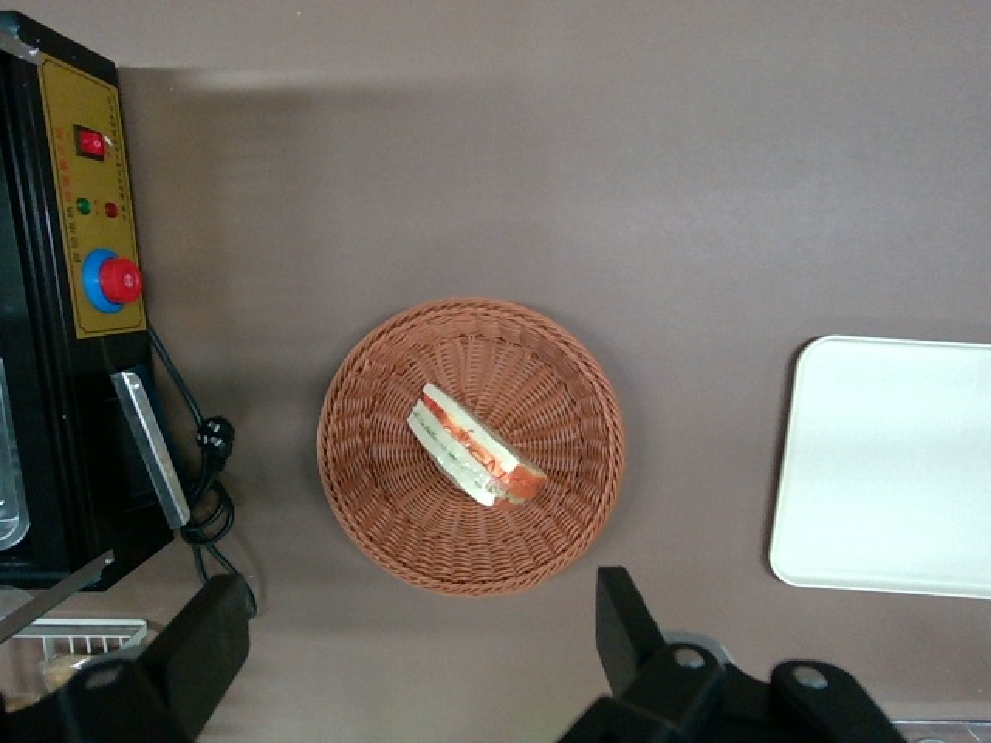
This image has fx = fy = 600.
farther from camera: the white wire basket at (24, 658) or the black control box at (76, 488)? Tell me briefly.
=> The white wire basket, by depth.
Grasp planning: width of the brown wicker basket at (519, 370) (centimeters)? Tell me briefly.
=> Maybe 29.5 centimeters.
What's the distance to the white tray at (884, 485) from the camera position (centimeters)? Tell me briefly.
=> About 61.3 centimeters.
